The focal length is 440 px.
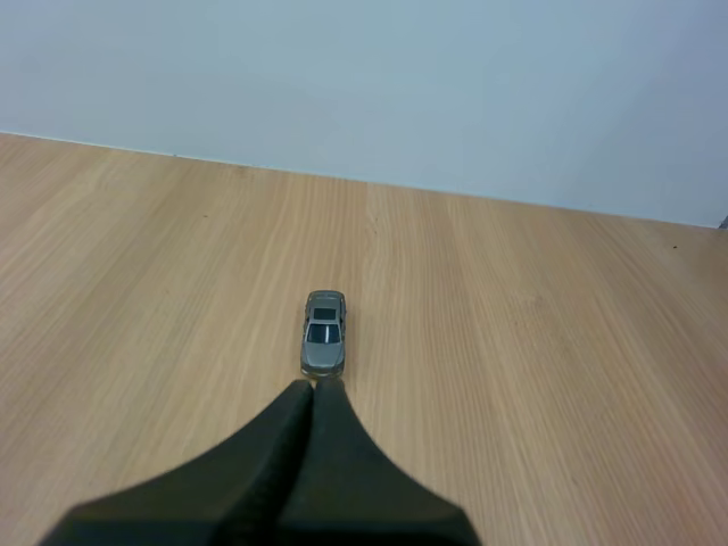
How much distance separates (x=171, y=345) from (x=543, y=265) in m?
0.30

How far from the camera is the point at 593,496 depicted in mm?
229

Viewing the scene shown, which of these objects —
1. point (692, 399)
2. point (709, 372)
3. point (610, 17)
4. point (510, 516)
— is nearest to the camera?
point (510, 516)

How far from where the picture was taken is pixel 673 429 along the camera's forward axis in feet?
0.89

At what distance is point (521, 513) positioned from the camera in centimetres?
21.7

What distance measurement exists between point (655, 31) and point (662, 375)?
0.964ft

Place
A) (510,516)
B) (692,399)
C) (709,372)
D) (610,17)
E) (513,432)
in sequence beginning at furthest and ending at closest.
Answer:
(610,17)
(709,372)
(692,399)
(513,432)
(510,516)

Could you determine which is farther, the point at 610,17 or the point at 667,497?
the point at 610,17

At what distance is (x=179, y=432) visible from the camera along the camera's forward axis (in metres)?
0.22

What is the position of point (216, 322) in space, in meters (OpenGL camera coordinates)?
(-0.096, -0.029, -0.283)

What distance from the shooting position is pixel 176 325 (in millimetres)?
277

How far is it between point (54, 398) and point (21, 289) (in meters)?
0.10

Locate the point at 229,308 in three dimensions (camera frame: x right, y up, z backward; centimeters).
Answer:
(-9.2, -2.1, -29.4)

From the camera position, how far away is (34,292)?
282mm

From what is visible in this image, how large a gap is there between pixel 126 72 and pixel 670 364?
0.51m

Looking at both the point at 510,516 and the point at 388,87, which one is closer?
the point at 510,516

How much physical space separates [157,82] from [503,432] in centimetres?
41.5

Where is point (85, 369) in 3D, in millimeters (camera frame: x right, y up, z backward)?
(-157, -51, -244)

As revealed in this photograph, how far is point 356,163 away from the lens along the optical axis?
45.5 centimetres

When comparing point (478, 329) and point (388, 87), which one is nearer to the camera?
point (478, 329)

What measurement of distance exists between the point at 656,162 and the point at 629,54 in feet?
0.39

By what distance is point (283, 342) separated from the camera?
0.28 m

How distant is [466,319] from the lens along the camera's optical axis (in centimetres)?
32.0
